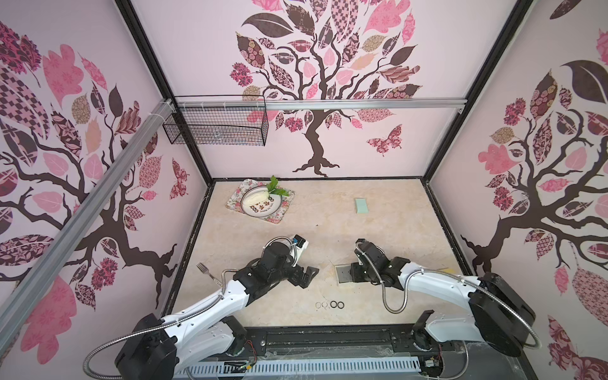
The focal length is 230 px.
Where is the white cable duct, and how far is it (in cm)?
(326, 366), 71.4 cm
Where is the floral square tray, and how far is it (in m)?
(253, 198), 1.082 m
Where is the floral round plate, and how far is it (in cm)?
(257, 202), 109.4 cm
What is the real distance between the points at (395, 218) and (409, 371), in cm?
58.3
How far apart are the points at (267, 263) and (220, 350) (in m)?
0.26
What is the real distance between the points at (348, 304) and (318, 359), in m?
0.20
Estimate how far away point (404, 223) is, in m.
1.06
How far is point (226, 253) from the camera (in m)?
0.96
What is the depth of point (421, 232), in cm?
102.4
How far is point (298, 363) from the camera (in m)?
0.72
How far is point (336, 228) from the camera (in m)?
1.04
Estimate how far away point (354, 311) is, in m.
0.82
